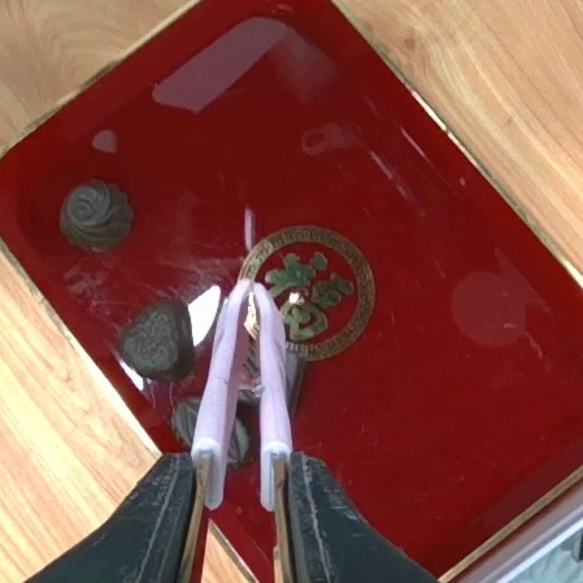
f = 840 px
Q1. Moving sideways at a steady speed, the red tray near x=468, y=304 would exit the picture quickest by heading which way, right or left?
A1. right

Q2. Which half of the picture would contain the part of the red tray near x=468, y=304, left or right, after a flip that keeps the left and right edges where they are?
A2. right

Q3. Compared with the spot now at the image centre, does the chocolate near x=159, y=336 slip out of the picture later or earlier when the camera turns left?
A3. later

